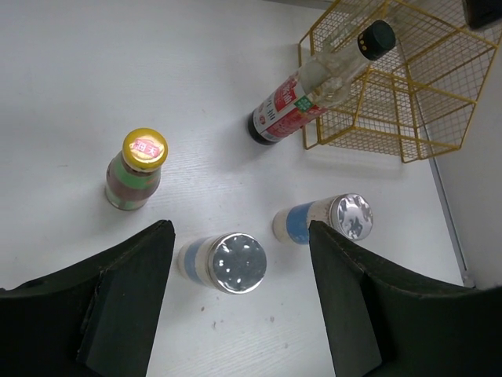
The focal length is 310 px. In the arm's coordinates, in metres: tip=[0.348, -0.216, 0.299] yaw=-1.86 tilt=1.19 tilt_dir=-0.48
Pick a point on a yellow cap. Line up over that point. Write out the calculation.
Yellow cap: pixel (145, 147)
Where the gripper would land: (153, 255)
Offset right in the picture ~ -0.039 m
Offset up in the picture ~ 0.071 m
Picture right, in the arm's axes = (cos(yaw), sin(yaw)) = (cos(-1.86), sin(-1.86)) = (-0.285, -0.958)
Picture up, in the arm's axes = (-sin(yaw), cos(yaw)) = (0.958, -0.285)
Move = offset right * picture right + offset up * picture up = -0.039 * (-0.285, -0.958) + 0.071 * (0.958, -0.285) = (0.079, 0.017) m
New position = tip + move = (0.348, -0.216) + (0.079, 0.017) = (0.427, -0.199) m
Distance to move = sqrt(0.079**2 + 0.017**2) = 0.081 m
Lined up before the move (within 0.02 m)? 0.081 >= 0.02, so no
